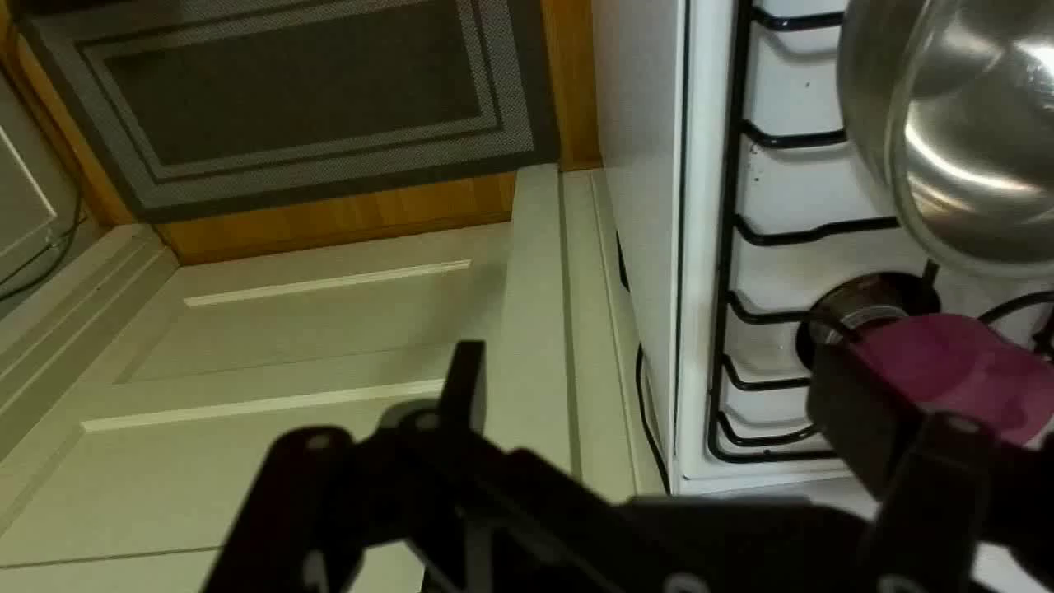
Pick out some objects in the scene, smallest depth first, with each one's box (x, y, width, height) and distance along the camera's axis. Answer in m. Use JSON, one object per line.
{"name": "metal bowl", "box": [837, 0, 217, 278], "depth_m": 0.319}
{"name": "white gas stove", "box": [595, 0, 457, 493], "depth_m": 0.380}
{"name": "white door", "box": [0, 224, 529, 369], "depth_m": 0.931}

